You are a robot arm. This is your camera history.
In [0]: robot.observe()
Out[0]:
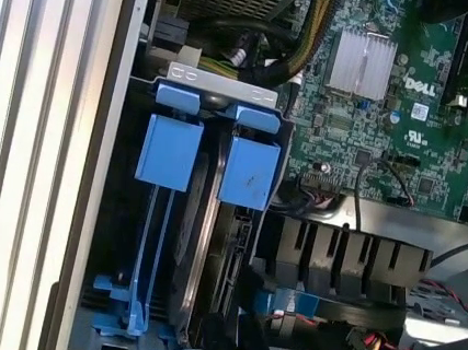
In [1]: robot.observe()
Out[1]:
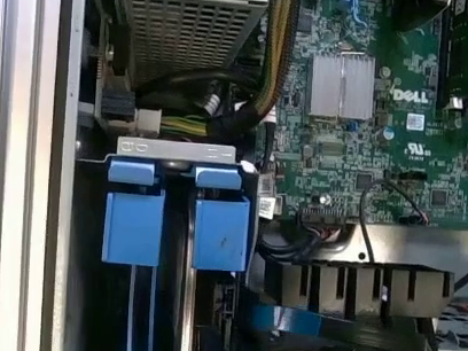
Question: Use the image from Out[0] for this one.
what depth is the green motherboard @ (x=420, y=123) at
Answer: Around 34.6 cm.

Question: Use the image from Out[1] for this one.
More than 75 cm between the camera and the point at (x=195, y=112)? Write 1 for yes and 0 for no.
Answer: 0

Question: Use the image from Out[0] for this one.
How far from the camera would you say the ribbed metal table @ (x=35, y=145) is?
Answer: Depth: 30.5 cm.

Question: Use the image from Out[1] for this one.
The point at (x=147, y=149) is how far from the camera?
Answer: The point at (x=147, y=149) sits about 16.8 cm away.

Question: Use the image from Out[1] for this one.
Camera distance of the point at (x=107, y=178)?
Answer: Roughly 17.3 cm from the viewpoint.

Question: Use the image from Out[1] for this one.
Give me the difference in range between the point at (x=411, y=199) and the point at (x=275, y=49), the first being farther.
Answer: I'd say 8.0 cm.

